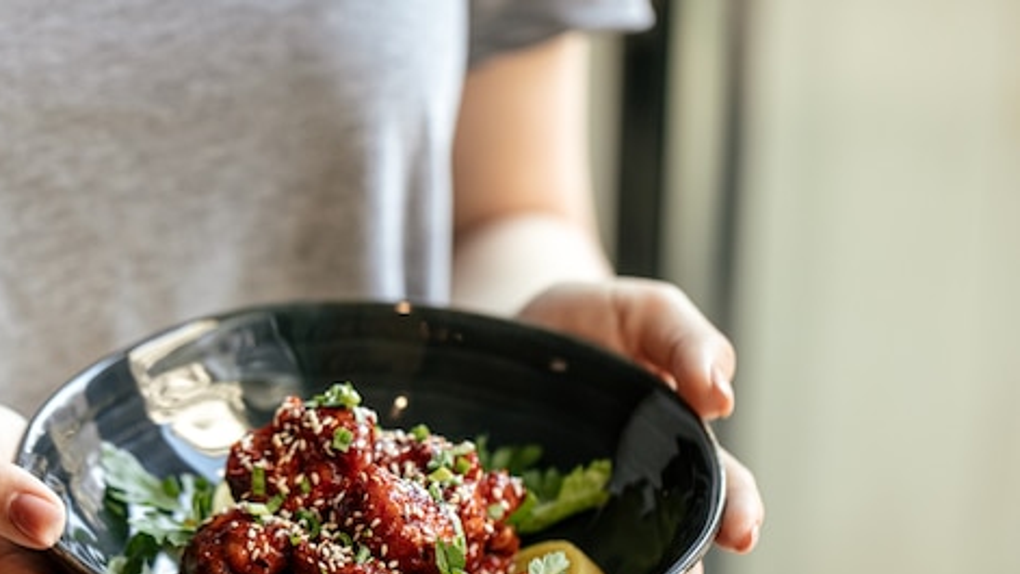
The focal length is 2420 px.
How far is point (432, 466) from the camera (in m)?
0.762
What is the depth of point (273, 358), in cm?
83.8
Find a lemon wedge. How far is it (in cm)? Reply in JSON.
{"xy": [574, 566], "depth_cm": 76.8}
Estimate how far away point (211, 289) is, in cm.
91.3
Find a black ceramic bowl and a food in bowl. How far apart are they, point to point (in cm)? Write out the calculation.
Black ceramic bowl: pixel (401, 386), depth ≈ 84.2 cm
Food in bowl: pixel (360, 531), depth ≈ 73.2 cm
Offset across the image ≈ 4.9 cm
Depth offset = 84.2 - 73.2 = 11.0 cm
Distance = √(offset across the image² + depth offset²) = √(4.9² + 11.0²) = 12.0 cm
